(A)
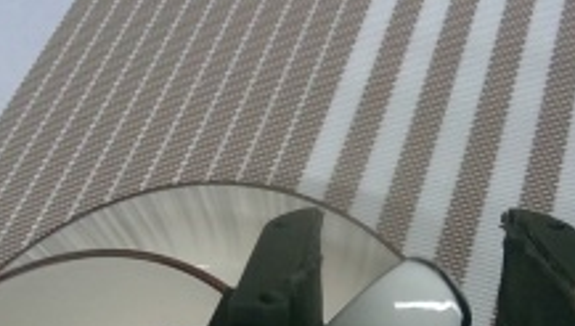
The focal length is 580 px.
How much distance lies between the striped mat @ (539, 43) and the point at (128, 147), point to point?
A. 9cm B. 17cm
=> B
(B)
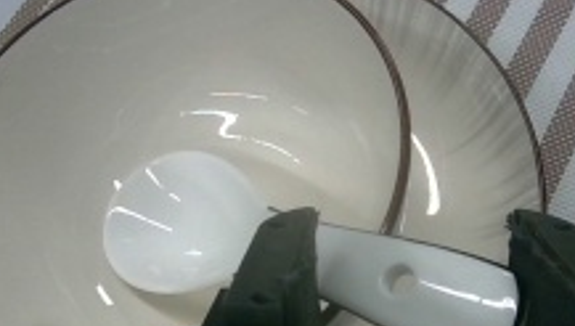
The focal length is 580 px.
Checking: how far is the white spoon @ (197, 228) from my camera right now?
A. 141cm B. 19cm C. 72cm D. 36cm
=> B
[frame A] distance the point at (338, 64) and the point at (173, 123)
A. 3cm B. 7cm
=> B
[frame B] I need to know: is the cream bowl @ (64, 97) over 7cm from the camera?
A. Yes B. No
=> A
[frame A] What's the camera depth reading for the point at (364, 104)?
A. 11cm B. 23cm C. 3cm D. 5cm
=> B
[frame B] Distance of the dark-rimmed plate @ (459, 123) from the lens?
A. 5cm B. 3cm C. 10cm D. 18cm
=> D
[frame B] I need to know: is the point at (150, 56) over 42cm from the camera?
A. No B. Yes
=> A
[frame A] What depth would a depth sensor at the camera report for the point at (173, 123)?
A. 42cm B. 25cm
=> B
